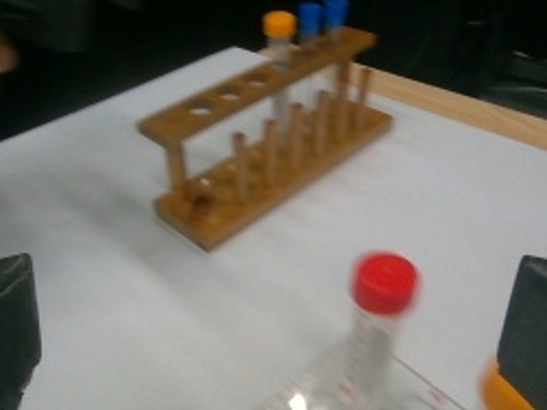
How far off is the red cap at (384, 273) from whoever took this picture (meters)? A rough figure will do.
That's 0.15 meters.
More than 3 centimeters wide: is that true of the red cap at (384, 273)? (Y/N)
N
